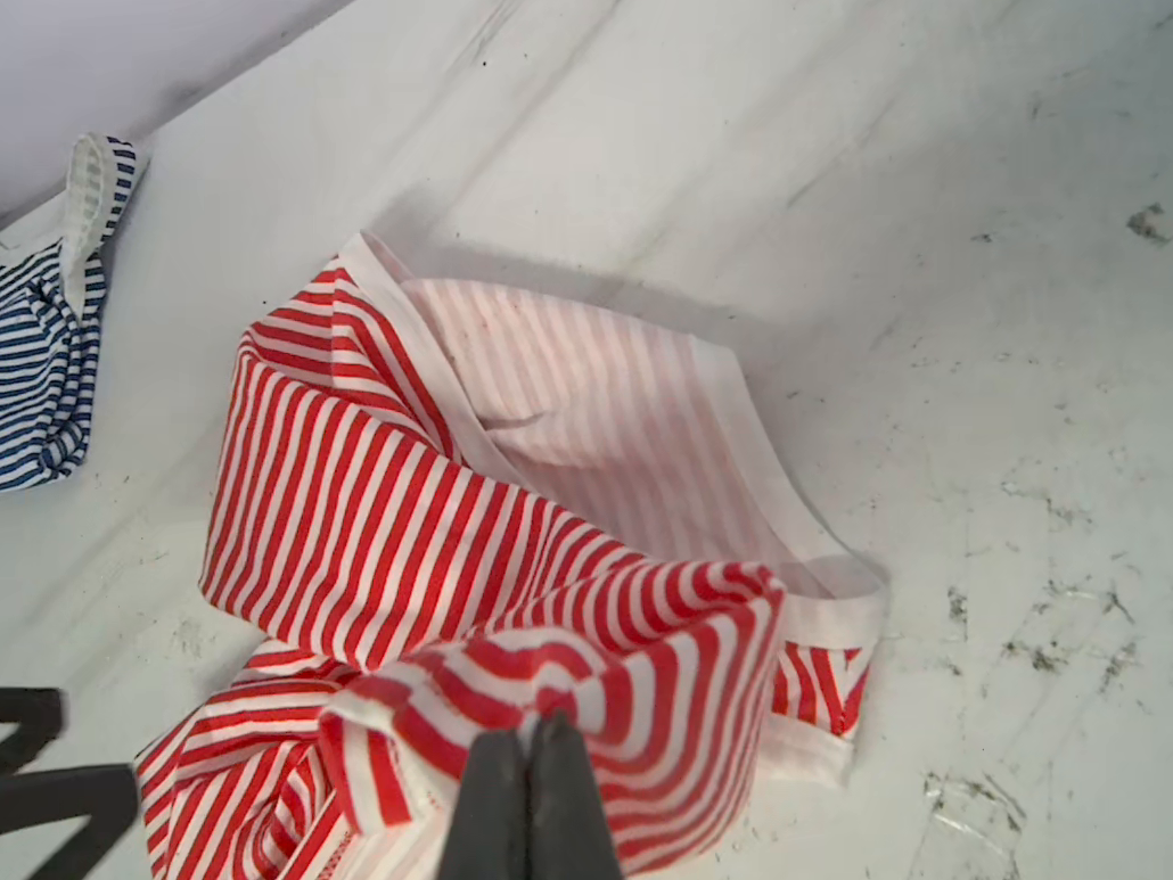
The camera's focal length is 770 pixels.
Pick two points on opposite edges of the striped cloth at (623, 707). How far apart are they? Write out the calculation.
True size ≈ 23.2 cm
Endpoints: (223, 609), (848, 763)
Apparent size = √((848 - 223)² + (763 - 609)²) = 644 px
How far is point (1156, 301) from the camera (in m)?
0.198
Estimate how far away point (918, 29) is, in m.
0.248
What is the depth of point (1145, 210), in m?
0.204
